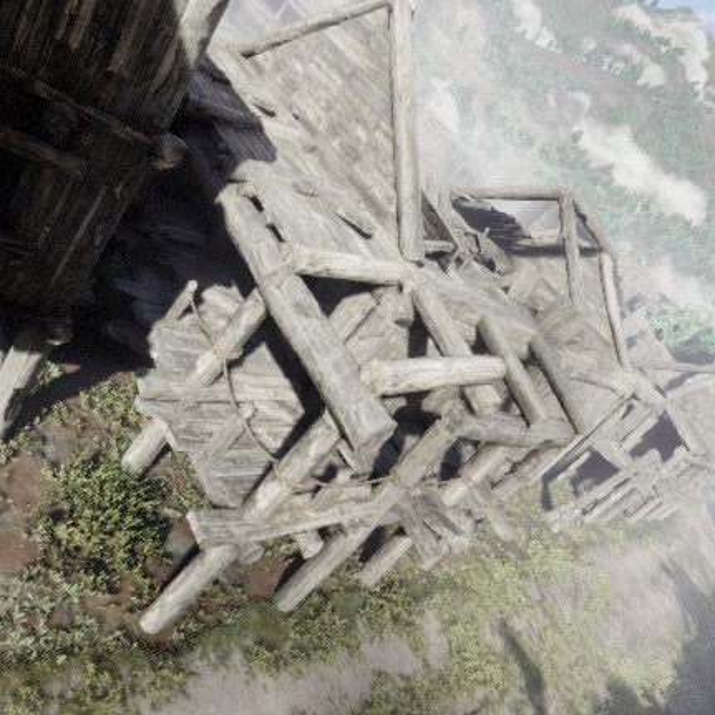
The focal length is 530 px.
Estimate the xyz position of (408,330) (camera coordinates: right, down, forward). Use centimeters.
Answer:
(93, -48, 953)

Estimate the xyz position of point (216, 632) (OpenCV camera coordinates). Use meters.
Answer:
(-2.23, 4.37, 8.36)

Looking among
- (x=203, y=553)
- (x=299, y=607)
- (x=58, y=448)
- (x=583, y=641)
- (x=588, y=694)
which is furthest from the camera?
(x=583, y=641)

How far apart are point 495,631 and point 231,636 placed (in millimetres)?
7423

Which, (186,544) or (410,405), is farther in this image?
(410,405)

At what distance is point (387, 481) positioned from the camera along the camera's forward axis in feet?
27.6

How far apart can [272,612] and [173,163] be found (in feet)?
24.0

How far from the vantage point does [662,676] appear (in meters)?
17.5

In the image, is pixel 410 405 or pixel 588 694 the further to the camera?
pixel 588 694

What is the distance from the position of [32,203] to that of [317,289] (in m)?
15.9

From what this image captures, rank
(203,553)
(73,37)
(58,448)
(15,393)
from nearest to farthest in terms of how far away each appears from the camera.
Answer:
(73,37) → (203,553) → (15,393) → (58,448)

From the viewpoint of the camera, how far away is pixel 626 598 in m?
20.1

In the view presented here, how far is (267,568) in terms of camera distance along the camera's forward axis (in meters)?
9.82

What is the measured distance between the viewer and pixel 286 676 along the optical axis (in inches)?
328

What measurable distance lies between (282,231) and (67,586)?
19.2ft

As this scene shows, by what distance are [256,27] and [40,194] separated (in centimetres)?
5353

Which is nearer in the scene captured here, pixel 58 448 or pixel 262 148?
pixel 58 448

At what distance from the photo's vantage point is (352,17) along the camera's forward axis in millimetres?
10849

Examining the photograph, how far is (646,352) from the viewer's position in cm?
4432

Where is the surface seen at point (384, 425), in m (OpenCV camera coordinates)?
(0.31, 0.79, 6.15)

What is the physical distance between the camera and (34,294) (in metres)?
6.67

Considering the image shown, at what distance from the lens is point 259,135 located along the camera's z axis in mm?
10201

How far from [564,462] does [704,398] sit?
35.6 ft
